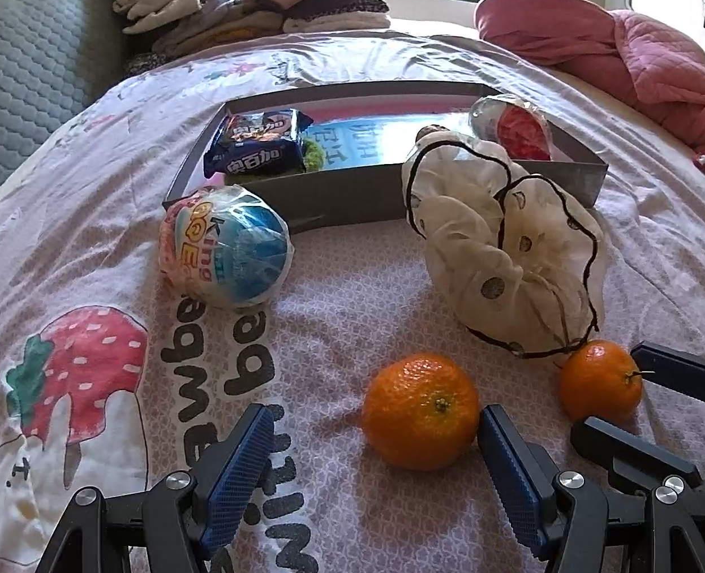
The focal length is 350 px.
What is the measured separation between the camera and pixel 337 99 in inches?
13.84

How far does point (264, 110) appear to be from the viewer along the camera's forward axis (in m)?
0.345

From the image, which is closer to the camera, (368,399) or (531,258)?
(368,399)

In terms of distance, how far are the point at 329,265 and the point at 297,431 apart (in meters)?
0.084

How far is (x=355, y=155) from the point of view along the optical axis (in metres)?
0.258

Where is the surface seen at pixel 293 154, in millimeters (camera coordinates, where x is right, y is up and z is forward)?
(-37, 82, 203)

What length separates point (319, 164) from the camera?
226 mm

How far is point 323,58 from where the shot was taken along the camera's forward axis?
1.793 feet

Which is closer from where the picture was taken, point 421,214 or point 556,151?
point 421,214

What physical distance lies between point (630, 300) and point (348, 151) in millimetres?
227

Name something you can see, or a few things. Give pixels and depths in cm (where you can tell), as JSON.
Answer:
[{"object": "pink quilt", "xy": [667, 60]}, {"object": "blue-and-white wrapped toy egg", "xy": [226, 247], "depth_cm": 12.9}, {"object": "blue cookie packet", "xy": [260, 142], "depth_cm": 19.9}, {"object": "white drawstring bag", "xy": [509, 258]}, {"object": "grey box", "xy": [328, 196], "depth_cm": 19.1}, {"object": "red wrapped egg", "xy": [520, 125], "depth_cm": 21.9}]

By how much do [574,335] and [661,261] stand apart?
0.440ft

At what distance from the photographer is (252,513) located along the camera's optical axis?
0.099 metres

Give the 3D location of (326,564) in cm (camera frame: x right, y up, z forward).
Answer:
(-1.0, -8.8, 8.6)

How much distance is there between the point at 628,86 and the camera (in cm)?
50.7

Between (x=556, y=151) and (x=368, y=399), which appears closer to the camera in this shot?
(x=368, y=399)

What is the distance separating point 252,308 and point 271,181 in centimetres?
6.9

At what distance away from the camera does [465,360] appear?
135 millimetres
